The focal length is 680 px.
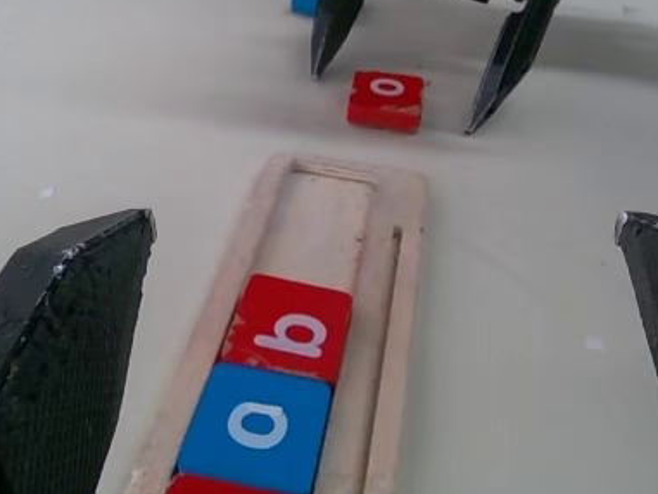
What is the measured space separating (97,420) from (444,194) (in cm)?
18.8

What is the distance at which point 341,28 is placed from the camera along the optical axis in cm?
30.3

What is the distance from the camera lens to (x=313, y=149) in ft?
0.86

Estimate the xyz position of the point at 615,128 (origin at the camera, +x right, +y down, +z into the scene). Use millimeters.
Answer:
(126, -52, 293)

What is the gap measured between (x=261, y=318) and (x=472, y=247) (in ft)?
0.27

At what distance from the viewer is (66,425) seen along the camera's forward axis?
0.07m

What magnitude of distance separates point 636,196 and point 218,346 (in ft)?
0.56

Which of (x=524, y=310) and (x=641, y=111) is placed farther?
(x=641, y=111)

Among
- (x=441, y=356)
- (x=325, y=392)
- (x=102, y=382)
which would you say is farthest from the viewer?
(x=441, y=356)

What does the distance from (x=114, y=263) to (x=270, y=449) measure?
3.56 inches

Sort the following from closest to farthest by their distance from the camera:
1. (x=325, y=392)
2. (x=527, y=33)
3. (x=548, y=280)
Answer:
(x=325, y=392) < (x=548, y=280) < (x=527, y=33)

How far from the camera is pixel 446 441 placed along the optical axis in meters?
0.18

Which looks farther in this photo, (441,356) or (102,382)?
(441,356)

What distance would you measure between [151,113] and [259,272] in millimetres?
99

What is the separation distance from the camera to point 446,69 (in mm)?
318

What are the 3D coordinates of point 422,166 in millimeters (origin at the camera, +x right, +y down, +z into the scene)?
(36, -31, 262)

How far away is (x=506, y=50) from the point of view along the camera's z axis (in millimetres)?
276

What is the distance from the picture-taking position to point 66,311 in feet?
0.24

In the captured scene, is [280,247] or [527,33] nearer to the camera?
[280,247]

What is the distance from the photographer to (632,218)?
0.321ft

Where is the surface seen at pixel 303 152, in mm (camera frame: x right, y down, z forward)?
(-10, -36, 260)

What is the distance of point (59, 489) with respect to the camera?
0.07 m
